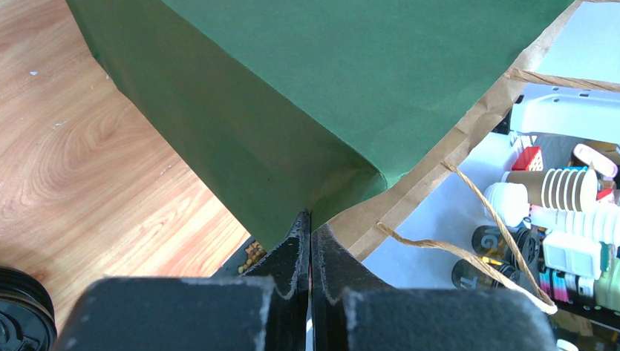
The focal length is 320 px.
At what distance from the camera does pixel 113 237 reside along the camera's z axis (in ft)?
0.94

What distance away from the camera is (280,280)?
0.07 meters

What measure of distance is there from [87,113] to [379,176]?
10.66 inches

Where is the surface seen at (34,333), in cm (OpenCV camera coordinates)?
(-18.7, 10.7, 21.6)

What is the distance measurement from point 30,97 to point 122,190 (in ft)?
0.32

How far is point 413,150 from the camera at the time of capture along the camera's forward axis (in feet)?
0.35

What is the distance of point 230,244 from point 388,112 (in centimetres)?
28.7

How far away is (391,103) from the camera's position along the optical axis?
0.11 metres

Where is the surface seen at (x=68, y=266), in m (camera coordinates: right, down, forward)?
(-0.204, 0.077, 0.270)

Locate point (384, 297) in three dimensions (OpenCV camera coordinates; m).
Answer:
(0.008, 0.013, 0.032)

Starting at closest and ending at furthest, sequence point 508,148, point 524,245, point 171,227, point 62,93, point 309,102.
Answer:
point 309,102 < point 62,93 < point 171,227 < point 524,245 < point 508,148

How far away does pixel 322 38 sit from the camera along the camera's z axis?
4.89 inches

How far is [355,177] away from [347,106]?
0.03 meters

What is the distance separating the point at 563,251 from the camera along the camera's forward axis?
275.4 centimetres

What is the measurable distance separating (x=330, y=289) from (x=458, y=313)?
3.7cm

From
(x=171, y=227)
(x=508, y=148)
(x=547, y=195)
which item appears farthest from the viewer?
(x=508, y=148)

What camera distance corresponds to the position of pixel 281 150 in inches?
5.20

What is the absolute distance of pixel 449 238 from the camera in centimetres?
63.5

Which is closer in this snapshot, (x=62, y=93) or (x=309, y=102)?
(x=309, y=102)

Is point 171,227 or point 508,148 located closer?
point 171,227

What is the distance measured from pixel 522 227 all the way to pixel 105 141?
0.74 m

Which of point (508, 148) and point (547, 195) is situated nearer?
point (547, 195)

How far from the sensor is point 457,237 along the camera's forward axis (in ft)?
2.14
